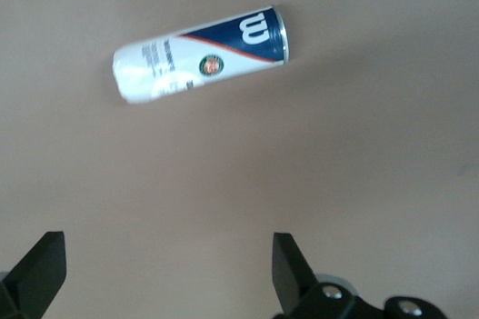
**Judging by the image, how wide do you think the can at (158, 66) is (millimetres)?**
About 69 mm.

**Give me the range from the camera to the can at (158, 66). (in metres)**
The camera is 0.419 m from the can at (158, 66).

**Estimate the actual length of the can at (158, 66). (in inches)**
8.2 in.

